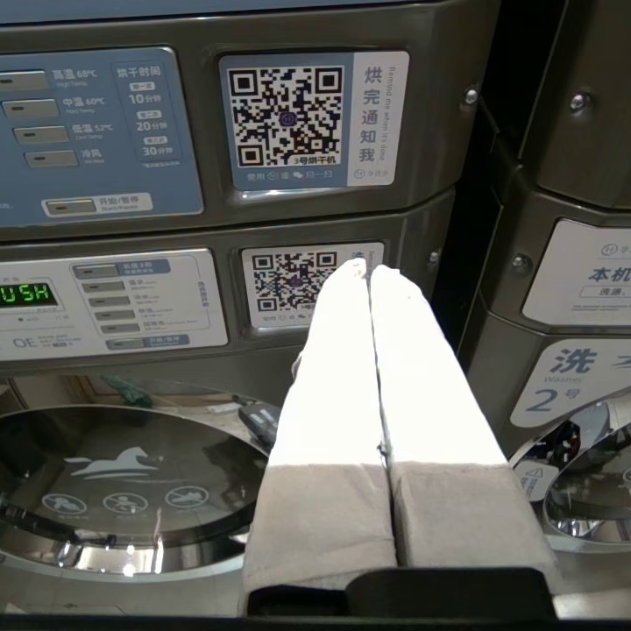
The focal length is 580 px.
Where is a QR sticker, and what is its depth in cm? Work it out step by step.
Position in the image: (285, 99)
Edge pixels: (231, 118), (343, 115)
Size in the image = √((343 - 231)² + (118 - 115)²) = 112 px
Real size ≈ 6.2 cm
Distance = focal length × real size / size in the image = 580 × 6.2 / 112 = 32.1 cm
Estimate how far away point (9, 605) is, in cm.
105.8
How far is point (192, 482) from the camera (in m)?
0.69
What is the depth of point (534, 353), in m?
0.51
